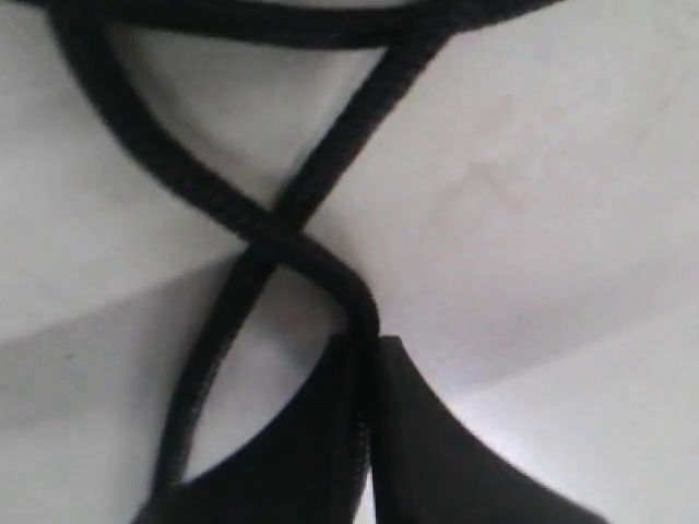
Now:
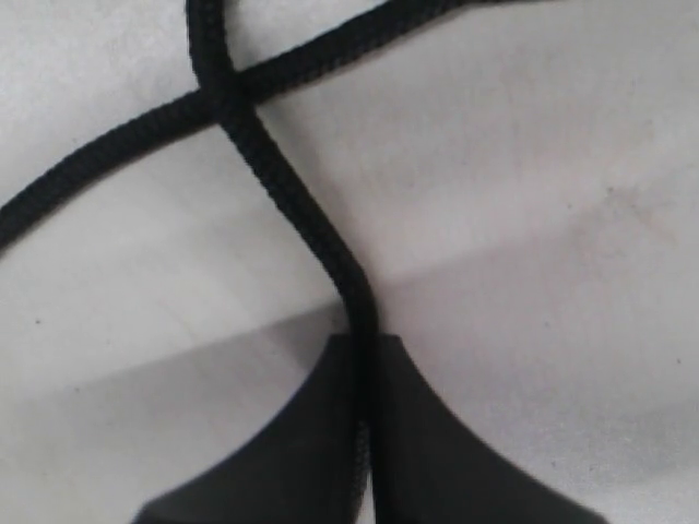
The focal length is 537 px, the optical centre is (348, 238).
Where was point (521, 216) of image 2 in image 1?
[443, 220]
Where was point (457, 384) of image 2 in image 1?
hidden
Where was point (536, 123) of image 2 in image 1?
[471, 127]
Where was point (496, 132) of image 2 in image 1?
[430, 135]
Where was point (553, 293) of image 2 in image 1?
[462, 291]
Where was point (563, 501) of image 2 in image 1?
on the gripper
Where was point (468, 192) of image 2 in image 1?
[394, 197]
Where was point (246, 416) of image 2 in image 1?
[129, 442]
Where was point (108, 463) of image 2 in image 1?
out of view
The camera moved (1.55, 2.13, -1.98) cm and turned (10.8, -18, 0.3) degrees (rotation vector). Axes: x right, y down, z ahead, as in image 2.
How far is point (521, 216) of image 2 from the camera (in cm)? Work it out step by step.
In image 1: (443, 220)
Lens distortion: small
Without the rotation = (443, 220) rotated by (-10.8, 18, -0.3) degrees = (637, 326)
Shift in x = 637 - 521 = 116 px
Pixels from centre = 637 - 348 = 289 px
Depth = (focal length * move right - pixels from centre * move ahead) / shift = (537 * 1.55 - 289 * (-1.98)) / 116 = (832.35 - (-572.22)) / 116 = 1404.57 / 116 = 12.1 cm
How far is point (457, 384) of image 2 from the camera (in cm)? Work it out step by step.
In image 1: hidden, so can't triangulate
Depth by eye ~ 13.3 cm
